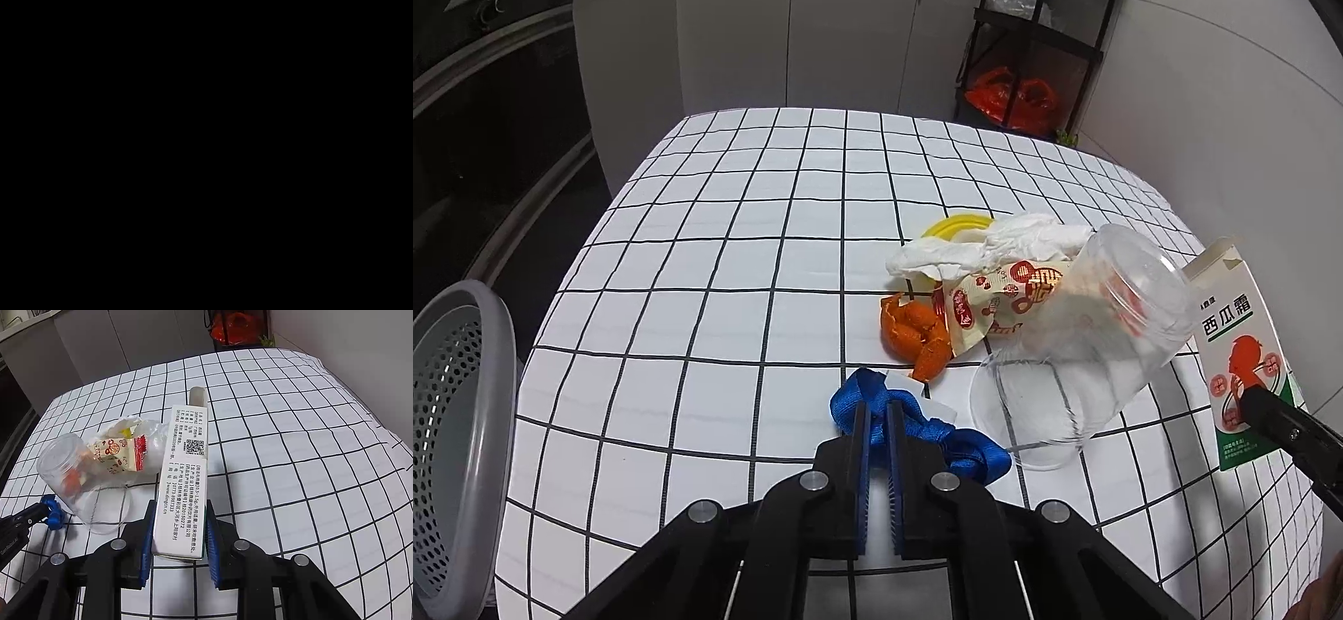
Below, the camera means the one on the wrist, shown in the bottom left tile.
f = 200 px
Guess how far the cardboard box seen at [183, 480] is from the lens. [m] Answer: 0.107
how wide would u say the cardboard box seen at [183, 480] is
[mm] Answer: 25
